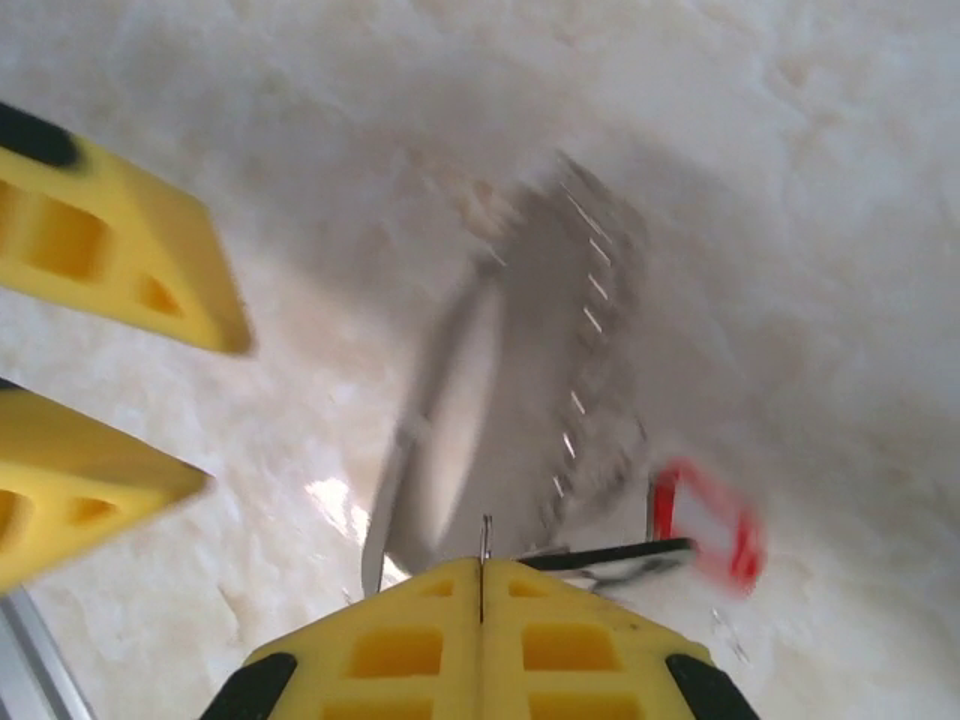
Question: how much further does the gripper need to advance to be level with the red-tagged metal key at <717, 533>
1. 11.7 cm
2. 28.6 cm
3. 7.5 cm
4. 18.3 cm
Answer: 3. 7.5 cm

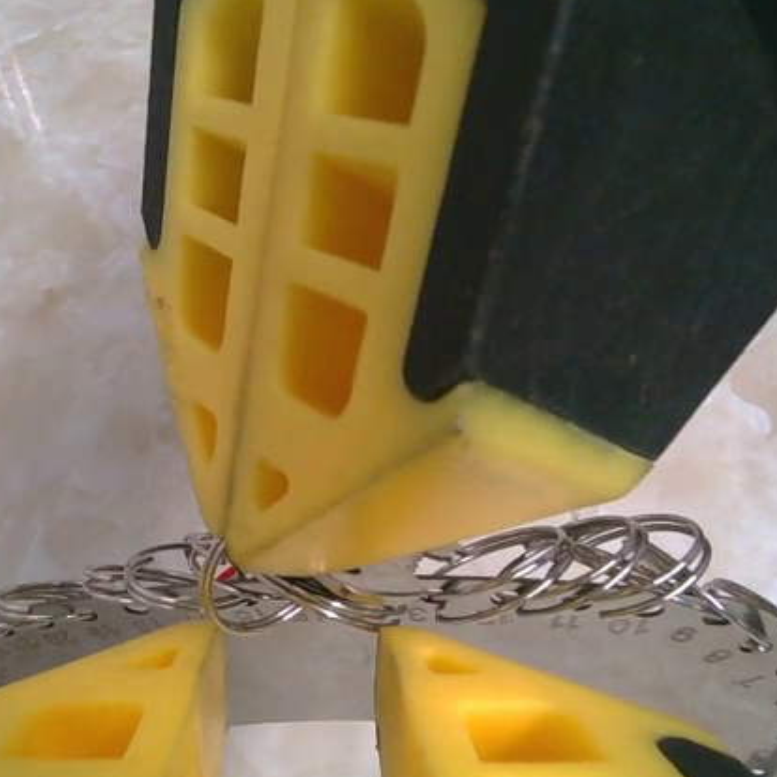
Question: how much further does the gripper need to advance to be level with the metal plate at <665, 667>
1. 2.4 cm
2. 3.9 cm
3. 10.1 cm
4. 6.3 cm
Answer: 1. 2.4 cm

